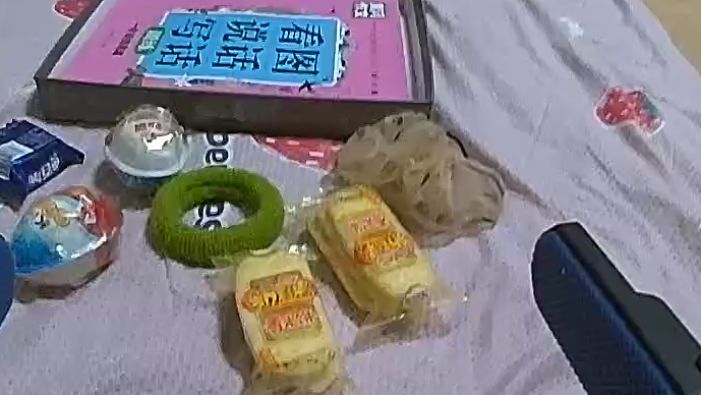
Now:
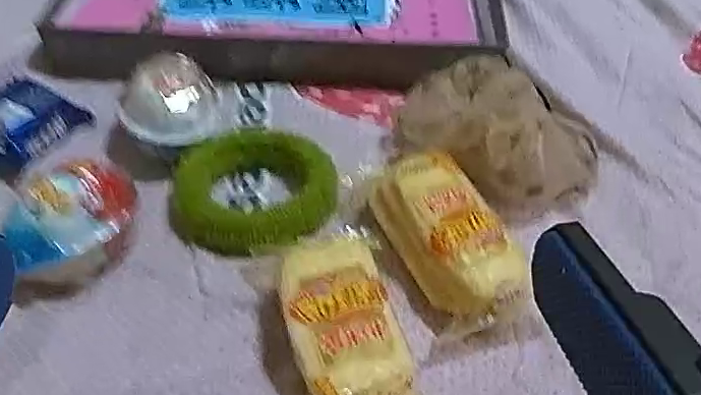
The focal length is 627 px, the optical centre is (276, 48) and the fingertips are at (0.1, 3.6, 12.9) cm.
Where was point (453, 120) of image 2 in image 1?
[378, 161]
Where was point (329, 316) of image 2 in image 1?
[271, 306]
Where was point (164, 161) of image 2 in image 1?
[143, 192]
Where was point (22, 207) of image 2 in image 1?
[29, 221]
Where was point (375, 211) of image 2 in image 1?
[313, 232]
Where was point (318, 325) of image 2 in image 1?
[263, 313]
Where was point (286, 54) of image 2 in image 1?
[246, 107]
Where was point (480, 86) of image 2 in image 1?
[402, 134]
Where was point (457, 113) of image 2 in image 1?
[382, 156]
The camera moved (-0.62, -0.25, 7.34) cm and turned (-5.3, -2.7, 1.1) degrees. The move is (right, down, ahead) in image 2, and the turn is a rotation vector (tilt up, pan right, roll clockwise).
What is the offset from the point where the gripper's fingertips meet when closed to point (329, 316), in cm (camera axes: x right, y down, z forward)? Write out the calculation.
Same point in image 1: (271, 306)
Lens distortion: large, but it mostly cancels out here
With the camera's turn undone = (271, 306) rotated by (5.3, 2.7, -1.1) degrees = (305, 240)
Parallax in y = 240 − 316 = -76 px
Pixels from centre = 240 − 48 = 192 px
Depth = (focal length × move down − pixels from centre × move ahead) ÷ parallax = (627 × (-0.25) − 192 × 7.34) ÷ (-76) = (-156.75 − 1409.28) ÷ (-76) = -1566.03 ÷ (-76) = 20.6 cm
Right of the camera ≈ 1.8 cm
Down from the camera ≈ 9.4 cm
From the fingertips = (right, down, depth) − fingertips = (1.8, 9.4, 20.6) − (0.1, 3.6, 12.9) = (1.7, 5.8, 7.7) cm
Is that point where the fingertips would close? no
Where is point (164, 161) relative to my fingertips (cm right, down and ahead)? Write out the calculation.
Same point in image 1: (143, 192)
Lens distortion: too large to triangulate
Estimated depth ≈ 32.3 cm
Right of the camera ≈ -5.9 cm
Down from the camera ≈ 5.9 cm
From the fingertips = (right, down, depth) − fingertips = (-5.9, 5.9, 32.3) − (0.1, 3.6, 12.9) = (-6.0, 2.3, 19.4) cm
Is that point where the fingertips would close? no
